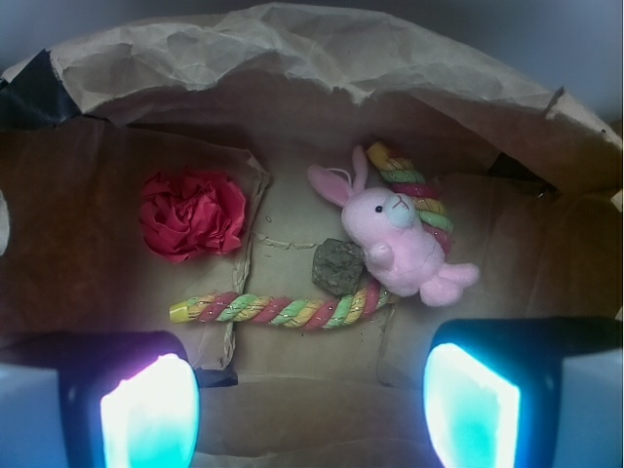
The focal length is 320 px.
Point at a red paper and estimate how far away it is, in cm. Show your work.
Pixel: (191, 210)
Edge pixels: (141, 213), (244, 220)
Size in pixels = sqrt((244 - 141)^2 + (220 - 213)^2) = 103 px
Real size ≈ 5.6 cm
Distance = focal length * real size / size in pixels = 320 * 5.6 / 103 = 17.4 cm
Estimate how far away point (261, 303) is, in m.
0.19
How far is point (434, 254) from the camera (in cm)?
16.8
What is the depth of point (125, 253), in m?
0.22
